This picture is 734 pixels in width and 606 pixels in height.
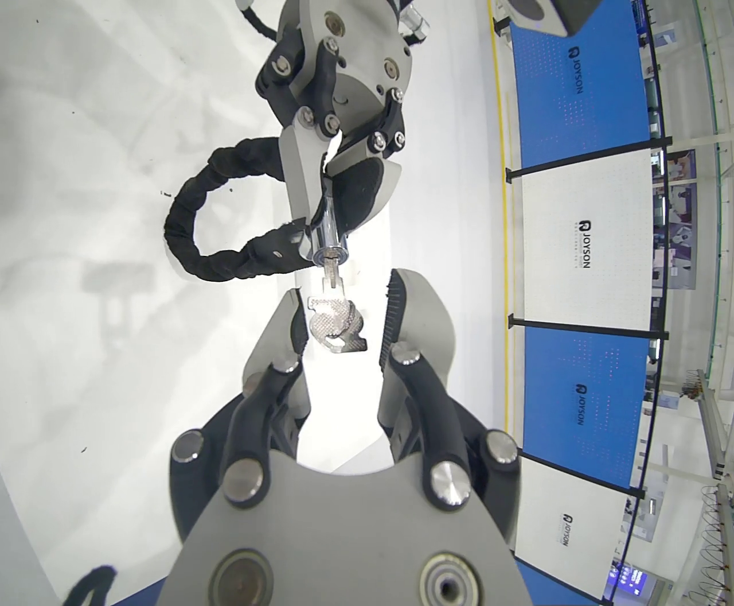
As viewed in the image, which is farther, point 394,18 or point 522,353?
point 522,353

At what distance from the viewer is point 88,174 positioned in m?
0.290

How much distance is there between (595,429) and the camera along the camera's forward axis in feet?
8.023

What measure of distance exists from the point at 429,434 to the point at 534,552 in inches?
185.91

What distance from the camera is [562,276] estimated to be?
2.758 m

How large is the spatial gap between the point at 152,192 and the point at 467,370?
7.957 ft

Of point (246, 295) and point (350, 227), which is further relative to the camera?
point (246, 295)

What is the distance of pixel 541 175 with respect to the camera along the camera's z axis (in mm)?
2774

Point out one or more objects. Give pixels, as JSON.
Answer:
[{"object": "silver key", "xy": [335, 327]}]

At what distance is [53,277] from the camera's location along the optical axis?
0.275m

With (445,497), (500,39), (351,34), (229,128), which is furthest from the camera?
(500,39)

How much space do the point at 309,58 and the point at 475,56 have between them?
2976 mm

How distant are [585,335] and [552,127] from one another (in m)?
2.038

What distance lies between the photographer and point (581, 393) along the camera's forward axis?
8.295 ft

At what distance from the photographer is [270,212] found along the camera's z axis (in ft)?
1.435

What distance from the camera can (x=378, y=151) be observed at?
156 mm

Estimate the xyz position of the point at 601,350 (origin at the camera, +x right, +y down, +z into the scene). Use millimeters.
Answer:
(2325, 589, 2430)

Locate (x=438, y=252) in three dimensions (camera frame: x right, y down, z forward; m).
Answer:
(0.583, -0.256, 1.929)
